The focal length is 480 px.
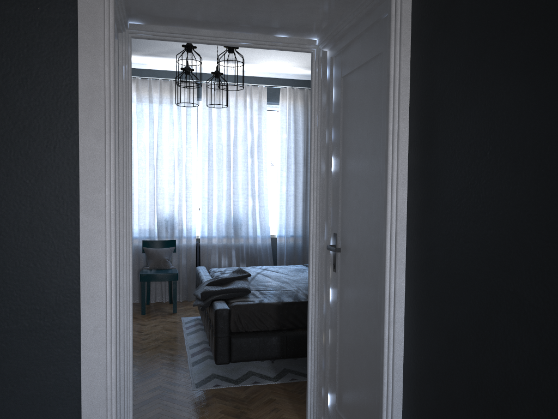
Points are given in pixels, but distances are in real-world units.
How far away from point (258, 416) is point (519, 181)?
7.65ft

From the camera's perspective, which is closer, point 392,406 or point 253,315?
point 392,406

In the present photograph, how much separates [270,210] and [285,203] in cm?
49

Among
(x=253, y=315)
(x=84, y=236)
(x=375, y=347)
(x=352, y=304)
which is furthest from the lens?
(x=253, y=315)

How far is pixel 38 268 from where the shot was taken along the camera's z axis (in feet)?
5.06

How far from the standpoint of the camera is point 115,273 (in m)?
1.59

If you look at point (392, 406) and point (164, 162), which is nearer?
point (392, 406)

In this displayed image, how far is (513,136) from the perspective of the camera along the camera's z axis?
4.10 ft

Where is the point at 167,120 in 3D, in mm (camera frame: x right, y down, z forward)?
(-1388, -1206, 6018)

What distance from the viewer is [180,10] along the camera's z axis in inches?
88.5

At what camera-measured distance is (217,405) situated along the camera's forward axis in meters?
3.16

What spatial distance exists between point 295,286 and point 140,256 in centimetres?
267

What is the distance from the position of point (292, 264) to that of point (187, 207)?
1580 millimetres

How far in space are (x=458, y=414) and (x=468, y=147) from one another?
815 mm

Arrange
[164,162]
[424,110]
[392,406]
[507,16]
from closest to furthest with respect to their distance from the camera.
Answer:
[507,16] < [424,110] < [392,406] < [164,162]

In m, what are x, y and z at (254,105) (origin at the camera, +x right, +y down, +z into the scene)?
(-0.32, -1.46, 6.28)

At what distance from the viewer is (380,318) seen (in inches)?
81.2

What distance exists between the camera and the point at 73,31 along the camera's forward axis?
153 centimetres

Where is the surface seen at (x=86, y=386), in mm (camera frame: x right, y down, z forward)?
(-619, 545, 1558)

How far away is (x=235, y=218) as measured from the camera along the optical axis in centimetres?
622

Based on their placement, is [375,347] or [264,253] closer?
[375,347]

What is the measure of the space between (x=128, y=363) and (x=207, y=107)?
420cm

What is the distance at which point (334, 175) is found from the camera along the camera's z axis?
8.56 feet
